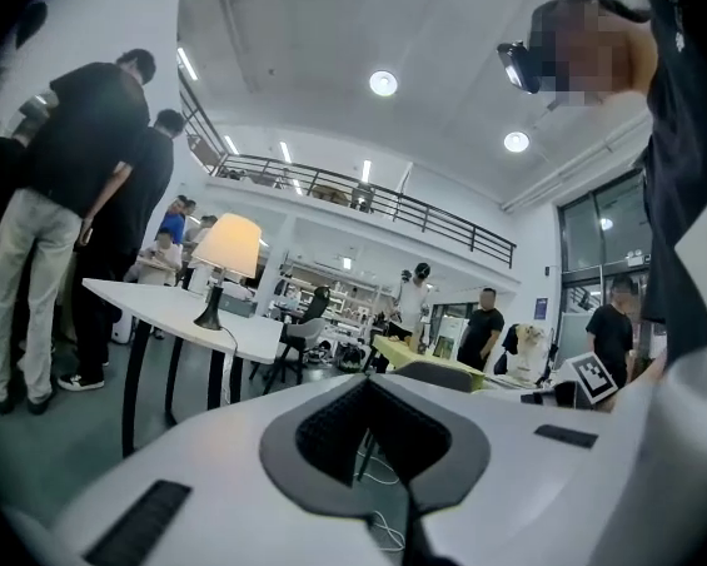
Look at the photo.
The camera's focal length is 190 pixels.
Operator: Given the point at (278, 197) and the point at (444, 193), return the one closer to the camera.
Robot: The point at (278, 197)
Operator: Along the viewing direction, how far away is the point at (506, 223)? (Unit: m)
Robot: Roughly 4.03 meters
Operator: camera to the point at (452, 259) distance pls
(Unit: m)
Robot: Roughly 3.61 meters
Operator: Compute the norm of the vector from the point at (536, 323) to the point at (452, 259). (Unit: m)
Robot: Roughly 2.21 meters
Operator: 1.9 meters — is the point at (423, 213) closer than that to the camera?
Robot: No
